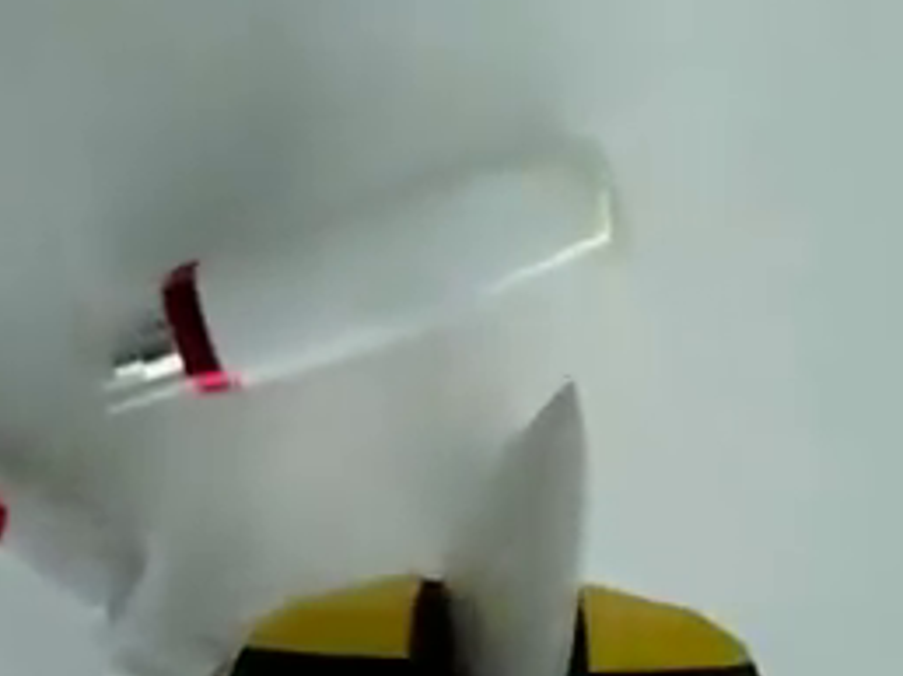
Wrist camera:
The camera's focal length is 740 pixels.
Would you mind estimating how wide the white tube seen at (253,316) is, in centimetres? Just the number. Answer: 3.7
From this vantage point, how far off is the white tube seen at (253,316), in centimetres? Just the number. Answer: 19.2
